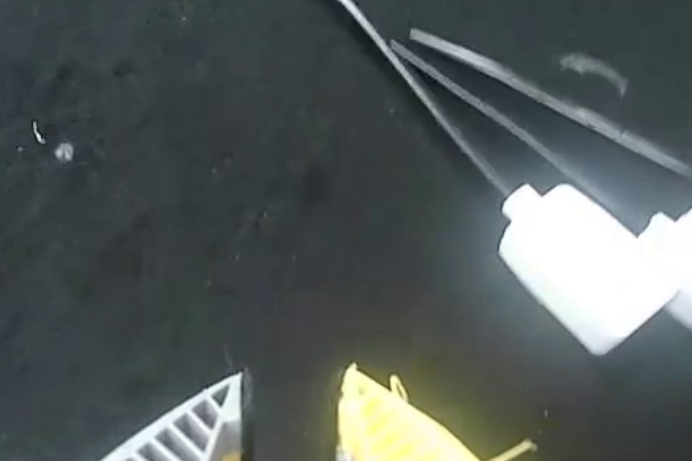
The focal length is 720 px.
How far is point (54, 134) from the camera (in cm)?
23.8
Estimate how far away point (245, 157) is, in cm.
23.9
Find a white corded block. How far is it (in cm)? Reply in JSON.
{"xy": [582, 264], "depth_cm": 21.2}
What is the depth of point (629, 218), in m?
0.24
